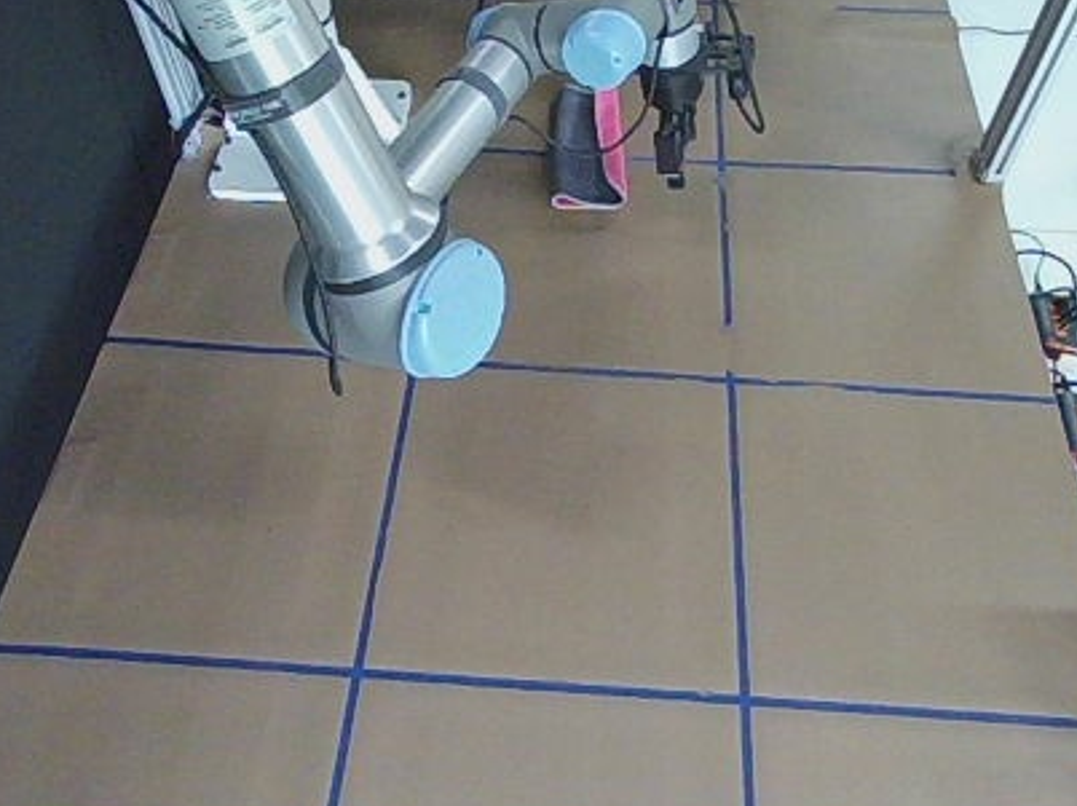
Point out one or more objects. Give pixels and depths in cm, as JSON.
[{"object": "aluminium frame post", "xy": [1064, 38], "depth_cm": 122.3}]
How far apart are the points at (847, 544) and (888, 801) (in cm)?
27.5
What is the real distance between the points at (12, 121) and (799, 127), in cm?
107.9
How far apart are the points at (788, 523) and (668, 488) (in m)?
0.14
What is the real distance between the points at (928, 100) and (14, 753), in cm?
151.0
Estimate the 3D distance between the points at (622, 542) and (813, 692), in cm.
25.3
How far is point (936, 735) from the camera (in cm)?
98.8
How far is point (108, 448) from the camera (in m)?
1.18
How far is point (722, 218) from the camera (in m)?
1.40
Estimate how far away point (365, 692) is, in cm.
101.2
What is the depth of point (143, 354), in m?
1.26
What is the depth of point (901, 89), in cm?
156.9
